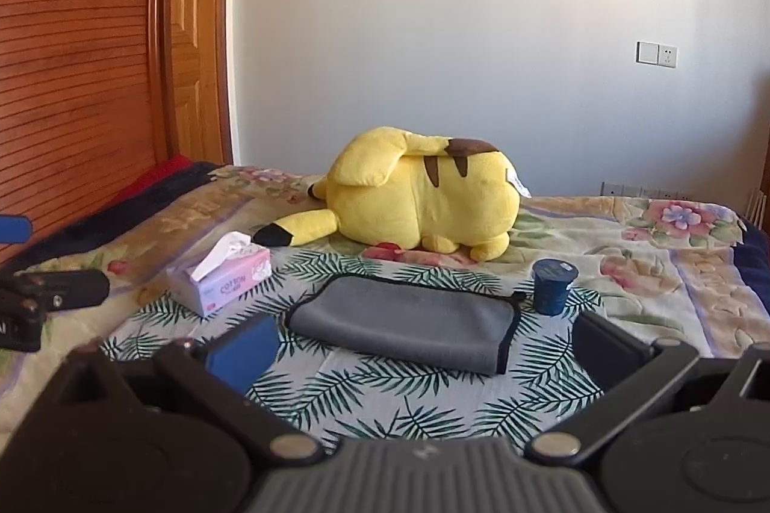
If an object at the centre and the dark blue cup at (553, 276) were listed from left to right, would the dark blue cup be listed after or before the centre object? after
Which way should the dark blue cup slide to get closer to the centre of the photo, right or left? left
